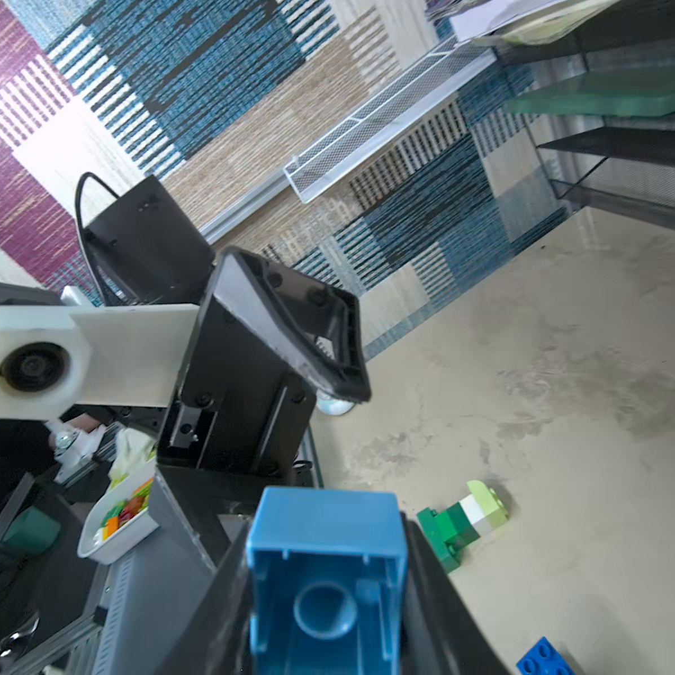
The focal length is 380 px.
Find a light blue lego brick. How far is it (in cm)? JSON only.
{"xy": [328, 578], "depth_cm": 7.6}
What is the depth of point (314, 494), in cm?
8.5
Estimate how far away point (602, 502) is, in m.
0.42
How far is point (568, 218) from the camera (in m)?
0.77
